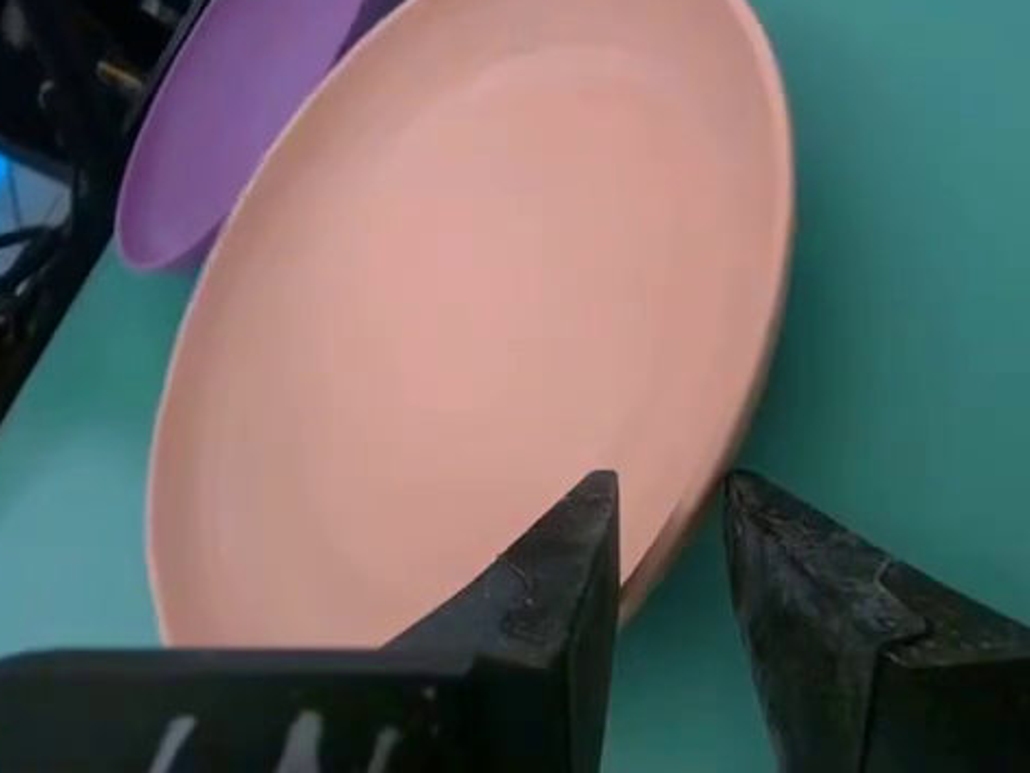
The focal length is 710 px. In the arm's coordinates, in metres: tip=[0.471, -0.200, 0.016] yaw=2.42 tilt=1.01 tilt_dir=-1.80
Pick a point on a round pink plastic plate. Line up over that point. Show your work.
Round pink plastic plate: at (477, 327)
Spot straight below the gripper: (683, 510)
Gap right in the picture: about -0.064 m
Gap up in the picture: about 0.064 m
Picture right, in the arm's axes = (cos(yaw), sin(yaw)) = (cos(2.42), sin(2.42)) = (-0.751, 0.661)
Picture up, in the arm's axes = (-sin(yaw), cos(yaw)) = (-0.661, -0.751)
Move = gap right * picture right + gap up * picture up = -0.064 * (-0.751, 0.661) + 0.064 * (-0.661, -0.751) = (0.006, -0.090) m
Target = tip + move = (0.471, -0.200) + (0.006, -0.090) = (0.477, -0.290) m
Distance to move = sqrt(0.006^2 + (-0.090)^2) = 0.090 m
Lined up to begin with (within 0.02 m)? 0.090 >= 0.02, so no
